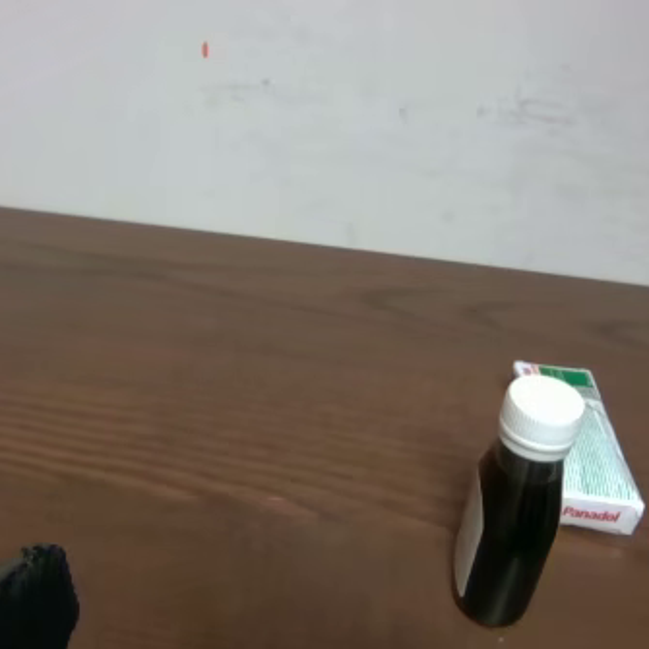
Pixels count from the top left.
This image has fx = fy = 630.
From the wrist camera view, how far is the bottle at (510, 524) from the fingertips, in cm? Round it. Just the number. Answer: 17
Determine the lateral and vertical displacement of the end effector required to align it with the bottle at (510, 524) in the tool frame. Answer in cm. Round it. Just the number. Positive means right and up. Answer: 6, -10
